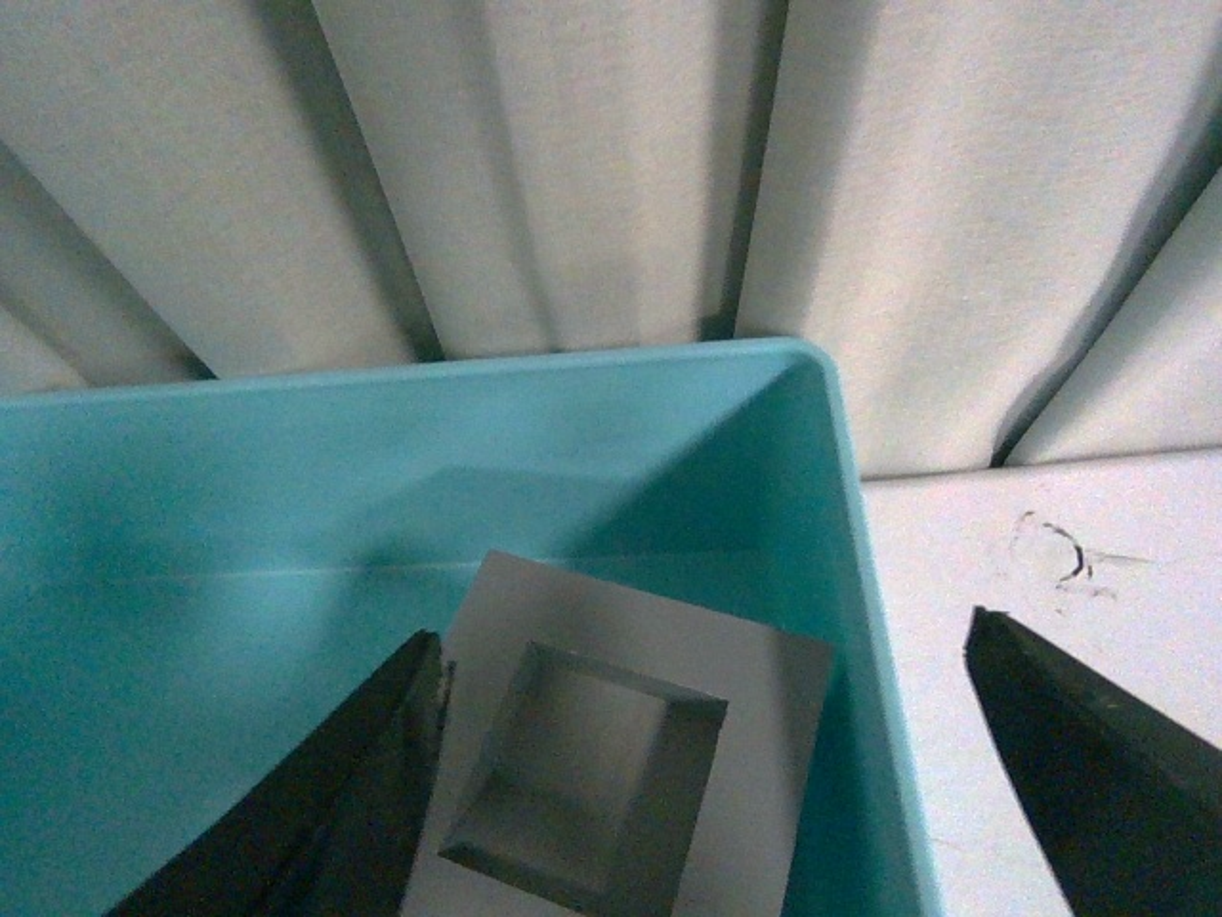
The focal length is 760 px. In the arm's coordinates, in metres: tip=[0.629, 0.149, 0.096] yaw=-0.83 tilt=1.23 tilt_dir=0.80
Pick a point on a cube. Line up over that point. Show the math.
Cube: at (611, 767)
Spot straight below the gripper: (698, 807)
Error right in the image ≈ -0.018 m
Error up in the image ≈ 0.010 m
Image right, in the arm's axes = (cos(yaw), sin(yaw)) = (cos(-0.83), sin(-0.83)) = (0.675, -0.738)
Image up, in the arm's axes = (-sin(yaw), cos(yaw)) = (0.738, 0.675)
Move = error right * image right + error up * image up = -0.018 * (0.675, -0.738) + 0.010 * (0.738, 0.675) = (-0.005, 0.020) m
Target = tip + move = (0.629, 0.149) + (-0.005, 0.020) = (0.624, 0.169) m
Length of the move = sqrt((-0.005)^2 + 0.020^2) = 0.021 m
Lined up to begin with (within 0.02 m)? 0.021 >= 0.02, so no
